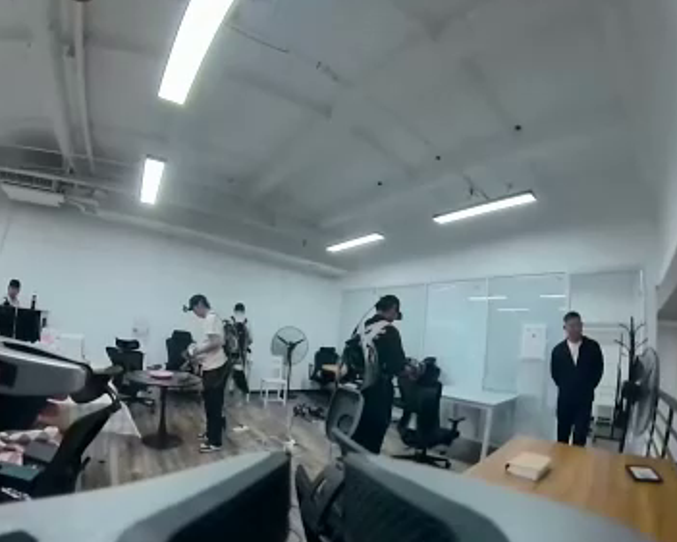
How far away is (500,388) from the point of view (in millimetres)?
3518

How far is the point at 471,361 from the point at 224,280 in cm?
427.2

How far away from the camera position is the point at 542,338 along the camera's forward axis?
3302mm

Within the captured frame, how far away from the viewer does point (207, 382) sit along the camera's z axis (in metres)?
2.65

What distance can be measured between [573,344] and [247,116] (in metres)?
4.26

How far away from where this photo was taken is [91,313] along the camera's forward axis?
3.48 meters

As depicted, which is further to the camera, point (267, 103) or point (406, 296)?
point (406, 296)

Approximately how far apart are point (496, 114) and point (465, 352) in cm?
314.0

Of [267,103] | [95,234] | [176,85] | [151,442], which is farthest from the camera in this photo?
[95,234]

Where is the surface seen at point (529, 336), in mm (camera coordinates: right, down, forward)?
(2542, 795, 3442)

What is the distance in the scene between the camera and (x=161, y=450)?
2144 mm

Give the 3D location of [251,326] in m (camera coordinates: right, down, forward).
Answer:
(-1.600, 1.012, 5.131)

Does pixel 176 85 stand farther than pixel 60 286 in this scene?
No

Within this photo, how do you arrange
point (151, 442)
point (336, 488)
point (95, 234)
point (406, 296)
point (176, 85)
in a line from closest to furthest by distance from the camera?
point (336, 488)
point (176, 85)
point (151, 442)
point (95, 234)
point (406, 296)

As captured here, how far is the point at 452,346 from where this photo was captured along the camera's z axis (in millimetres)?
4258

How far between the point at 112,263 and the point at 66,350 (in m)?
2.16

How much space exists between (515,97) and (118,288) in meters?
5.67

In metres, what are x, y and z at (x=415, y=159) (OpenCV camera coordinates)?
(1.042, -1.525, 3.860)

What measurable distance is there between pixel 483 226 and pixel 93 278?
19.794 ft

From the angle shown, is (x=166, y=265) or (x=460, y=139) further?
(x=166, y=265)

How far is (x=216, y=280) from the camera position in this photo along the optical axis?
15.983 ft

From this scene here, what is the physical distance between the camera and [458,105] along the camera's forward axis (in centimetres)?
286.4

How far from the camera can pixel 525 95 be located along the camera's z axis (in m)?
2.53
